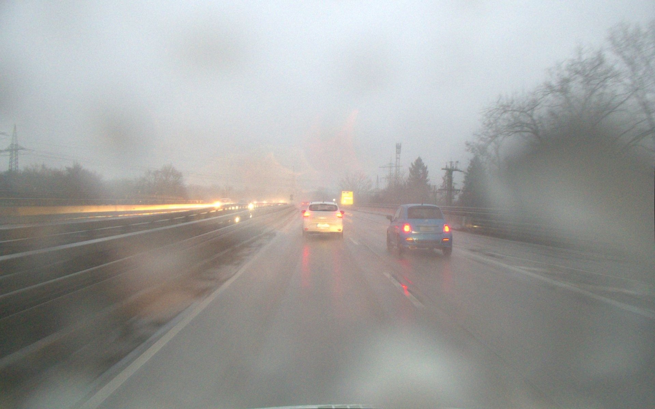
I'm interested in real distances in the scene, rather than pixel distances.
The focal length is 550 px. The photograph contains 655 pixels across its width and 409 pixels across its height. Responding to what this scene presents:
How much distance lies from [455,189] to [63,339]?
38.6 ft

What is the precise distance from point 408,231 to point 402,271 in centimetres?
108

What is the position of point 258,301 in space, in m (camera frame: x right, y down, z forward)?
(-1.14, 1.45, 8.41)

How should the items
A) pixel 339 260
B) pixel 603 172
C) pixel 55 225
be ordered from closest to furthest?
1. pixel 55 225
2. pixel 339 260
3. pixel 603 172

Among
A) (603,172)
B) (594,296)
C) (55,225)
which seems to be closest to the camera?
(55,225)

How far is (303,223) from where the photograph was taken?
22074mm

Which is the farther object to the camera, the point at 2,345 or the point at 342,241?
the point at 342,241

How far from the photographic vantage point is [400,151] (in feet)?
51.0

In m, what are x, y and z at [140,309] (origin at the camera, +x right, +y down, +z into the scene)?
(-2.71, 1.45, 7.72)

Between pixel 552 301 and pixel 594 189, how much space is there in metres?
19.2

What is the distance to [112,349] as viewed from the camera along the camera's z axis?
5.79 m

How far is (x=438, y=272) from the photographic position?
1526cm

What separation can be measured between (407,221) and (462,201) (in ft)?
5.28

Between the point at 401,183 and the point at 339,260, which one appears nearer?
the point at 401,183

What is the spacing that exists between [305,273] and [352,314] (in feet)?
47.0

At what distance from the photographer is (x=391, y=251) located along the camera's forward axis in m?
15.4

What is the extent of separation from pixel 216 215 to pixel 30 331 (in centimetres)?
1877

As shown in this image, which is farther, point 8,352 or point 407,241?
point 407,241

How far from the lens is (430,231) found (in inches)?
605

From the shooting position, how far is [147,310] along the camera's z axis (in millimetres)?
7610

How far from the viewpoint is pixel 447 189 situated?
15380 mm

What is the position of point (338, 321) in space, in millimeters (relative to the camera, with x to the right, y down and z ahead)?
(72, 1458, 6988)

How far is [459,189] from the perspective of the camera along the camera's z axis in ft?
50.7
